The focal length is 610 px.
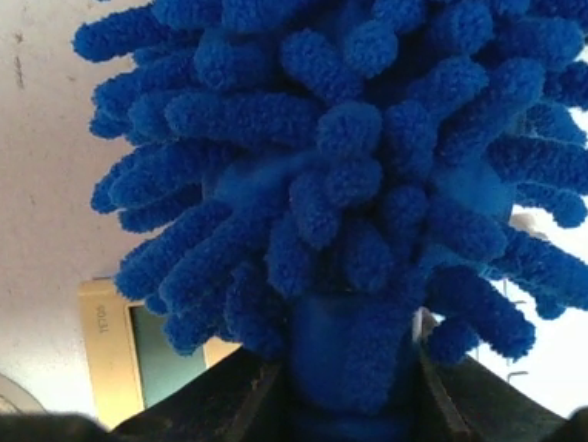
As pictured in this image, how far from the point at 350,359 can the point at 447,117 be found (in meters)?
0.043

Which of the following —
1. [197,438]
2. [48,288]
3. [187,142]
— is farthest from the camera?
[48,288]

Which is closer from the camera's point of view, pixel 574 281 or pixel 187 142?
pixel 574 281

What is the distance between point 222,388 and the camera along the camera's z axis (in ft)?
0.300

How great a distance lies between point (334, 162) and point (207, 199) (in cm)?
3.2

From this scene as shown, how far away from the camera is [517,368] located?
0.715 ft

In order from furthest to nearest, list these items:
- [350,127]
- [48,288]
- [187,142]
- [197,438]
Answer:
[48,288] → [187,142] → [350,127] → [197,438]

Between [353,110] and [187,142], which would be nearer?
[353,110]

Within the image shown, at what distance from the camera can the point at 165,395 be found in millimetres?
213

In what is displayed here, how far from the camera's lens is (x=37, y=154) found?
0.709ft

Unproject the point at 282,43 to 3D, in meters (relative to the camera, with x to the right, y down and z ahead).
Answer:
(-0.002, -0.030, 0.104)

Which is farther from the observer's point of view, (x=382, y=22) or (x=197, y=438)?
(x=382, y=22)

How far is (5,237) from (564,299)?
191 millimetres

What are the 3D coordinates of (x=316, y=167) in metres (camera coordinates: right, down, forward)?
(0.004, -0.009, 0.101)

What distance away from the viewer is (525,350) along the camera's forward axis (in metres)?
0.095

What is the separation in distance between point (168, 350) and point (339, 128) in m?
0.140

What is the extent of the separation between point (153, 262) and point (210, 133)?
26 mm

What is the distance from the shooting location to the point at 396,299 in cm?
9.9

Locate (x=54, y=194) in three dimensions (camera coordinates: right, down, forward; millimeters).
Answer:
(-82, -9, 218)

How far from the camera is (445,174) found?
0.329ft

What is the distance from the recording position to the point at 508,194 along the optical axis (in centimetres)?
10.7

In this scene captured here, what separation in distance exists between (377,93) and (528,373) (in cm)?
16.0

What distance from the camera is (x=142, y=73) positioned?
4.63 inches
